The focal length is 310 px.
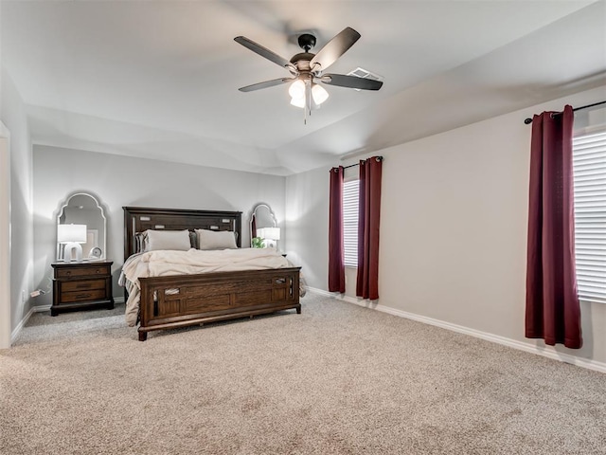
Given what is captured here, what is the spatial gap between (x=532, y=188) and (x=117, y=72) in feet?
13.7

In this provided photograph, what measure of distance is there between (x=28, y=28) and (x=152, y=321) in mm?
2750

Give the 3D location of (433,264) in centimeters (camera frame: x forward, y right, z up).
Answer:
(397, 168, -48)

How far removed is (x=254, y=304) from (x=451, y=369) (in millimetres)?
2367

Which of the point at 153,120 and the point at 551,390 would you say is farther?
the point at 153,120

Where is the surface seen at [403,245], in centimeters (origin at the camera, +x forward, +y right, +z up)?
(436, 143, -25)

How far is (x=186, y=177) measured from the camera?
5.71m

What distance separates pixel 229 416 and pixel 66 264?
12.4ft

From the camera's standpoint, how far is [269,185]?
670 centimetres

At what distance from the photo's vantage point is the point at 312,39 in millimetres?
2461

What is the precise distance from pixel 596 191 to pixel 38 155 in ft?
22.0

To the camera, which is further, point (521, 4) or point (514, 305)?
point (514, 305)

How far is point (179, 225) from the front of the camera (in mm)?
5500

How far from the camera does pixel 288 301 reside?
430 centimetres

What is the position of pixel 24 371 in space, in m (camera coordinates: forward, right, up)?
(2.47, -2.24, -1.15)

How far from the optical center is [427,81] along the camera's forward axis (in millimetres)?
3154

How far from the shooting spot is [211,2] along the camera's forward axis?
6.93ft

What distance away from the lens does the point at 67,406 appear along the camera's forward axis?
6.46ft

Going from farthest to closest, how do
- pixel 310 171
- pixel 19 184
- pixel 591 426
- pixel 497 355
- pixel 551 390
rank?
pixel 310 171, pixel 19 184, pixel 497 355, pixel 551 390, pixel 591 426

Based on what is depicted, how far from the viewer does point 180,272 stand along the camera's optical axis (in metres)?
3.49

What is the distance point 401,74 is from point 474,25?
82 cm

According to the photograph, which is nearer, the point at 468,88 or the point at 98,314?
the point at 468,88

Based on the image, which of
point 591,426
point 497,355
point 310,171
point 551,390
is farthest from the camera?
point 310,171
